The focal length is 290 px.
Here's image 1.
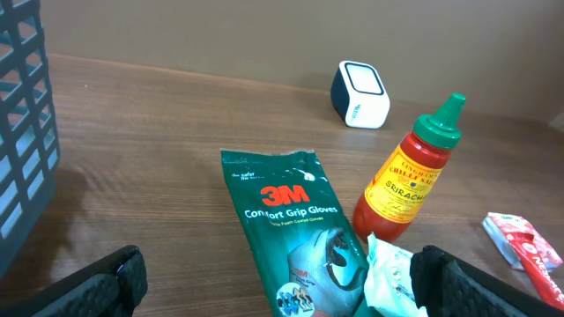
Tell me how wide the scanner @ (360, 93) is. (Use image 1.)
11.6cm
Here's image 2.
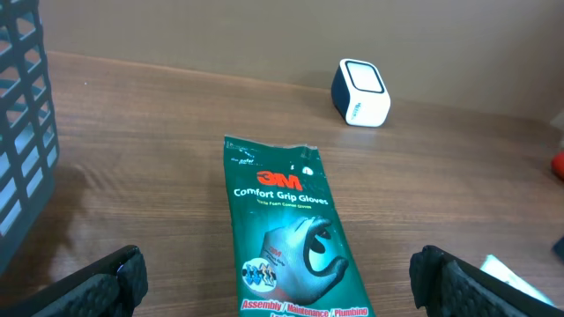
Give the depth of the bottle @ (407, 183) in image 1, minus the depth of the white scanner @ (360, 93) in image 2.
-24.2cm
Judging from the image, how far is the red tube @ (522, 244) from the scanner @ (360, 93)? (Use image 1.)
32.5cm
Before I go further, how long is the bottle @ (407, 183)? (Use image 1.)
17.8cm
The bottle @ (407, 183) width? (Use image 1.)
5.0cm
